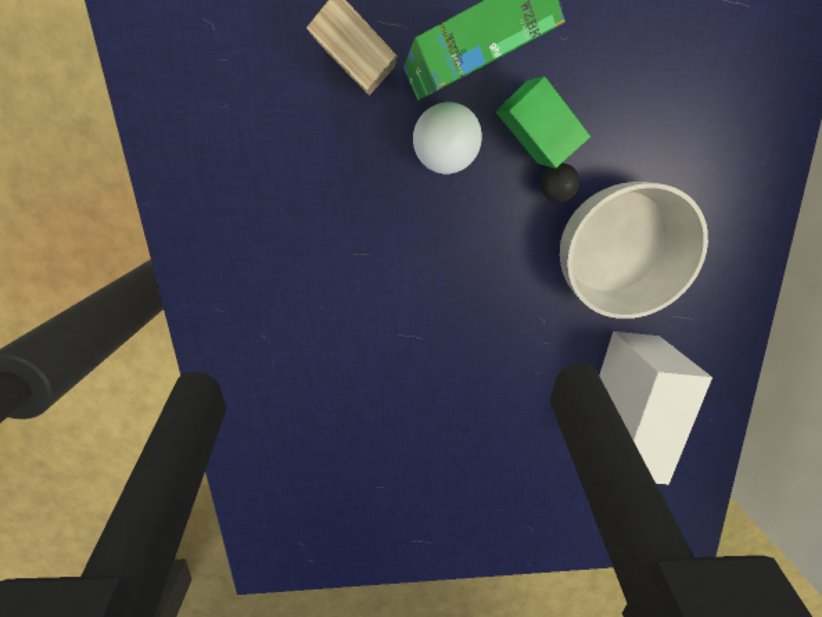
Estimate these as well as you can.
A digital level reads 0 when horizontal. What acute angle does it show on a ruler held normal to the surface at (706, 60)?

90°

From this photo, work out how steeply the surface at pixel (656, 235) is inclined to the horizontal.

0°

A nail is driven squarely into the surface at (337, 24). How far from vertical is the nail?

0°

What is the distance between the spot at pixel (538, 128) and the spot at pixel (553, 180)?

6.1 centimeters

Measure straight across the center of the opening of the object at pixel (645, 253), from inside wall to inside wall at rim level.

13.7 centimeters

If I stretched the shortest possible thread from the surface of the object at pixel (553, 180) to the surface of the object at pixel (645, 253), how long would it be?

1.5 centimeters

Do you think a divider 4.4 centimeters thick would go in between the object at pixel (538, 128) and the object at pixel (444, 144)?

no

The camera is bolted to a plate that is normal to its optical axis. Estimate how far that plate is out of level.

23°

